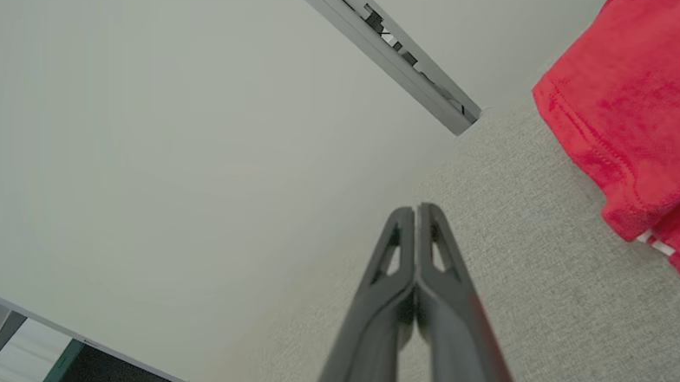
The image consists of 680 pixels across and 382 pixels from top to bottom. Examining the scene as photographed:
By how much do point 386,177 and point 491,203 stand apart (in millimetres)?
497

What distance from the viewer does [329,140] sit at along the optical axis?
0.769 metres

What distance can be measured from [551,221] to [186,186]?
2.430 ft

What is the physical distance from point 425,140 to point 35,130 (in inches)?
26.92

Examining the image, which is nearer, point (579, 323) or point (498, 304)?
point (579, 323)

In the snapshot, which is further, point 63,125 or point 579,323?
point 63,125

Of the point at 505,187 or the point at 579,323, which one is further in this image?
the point at 505,187

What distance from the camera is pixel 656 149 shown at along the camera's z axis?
15.9 centimetres

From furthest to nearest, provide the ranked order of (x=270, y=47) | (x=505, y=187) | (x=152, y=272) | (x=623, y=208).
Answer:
(x=152, y=272) > (x=270, y=47) > (x=505, y=187) > (x=623, y=208)

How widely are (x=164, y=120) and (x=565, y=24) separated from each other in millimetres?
687

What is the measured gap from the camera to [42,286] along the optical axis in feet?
3.393

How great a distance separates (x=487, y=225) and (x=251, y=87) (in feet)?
1.792

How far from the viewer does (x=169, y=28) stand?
0.694 metres

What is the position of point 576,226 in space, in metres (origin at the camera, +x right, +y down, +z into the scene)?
(0.127, 0.020, 0.218)

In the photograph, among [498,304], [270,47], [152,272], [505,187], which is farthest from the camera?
[152,272]

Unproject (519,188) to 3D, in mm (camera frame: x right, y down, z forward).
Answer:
(122, -1, 280)

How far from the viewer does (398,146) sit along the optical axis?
0.758 meters

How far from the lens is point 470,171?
1.174ft

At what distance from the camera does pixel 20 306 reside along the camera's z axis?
1.062 metres

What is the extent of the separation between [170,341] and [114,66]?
26.19 inches

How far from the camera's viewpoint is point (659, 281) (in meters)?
0.166

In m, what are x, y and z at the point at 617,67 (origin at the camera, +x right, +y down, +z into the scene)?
(0.133, -0.059, 0.184)

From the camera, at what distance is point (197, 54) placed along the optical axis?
2.335 ft
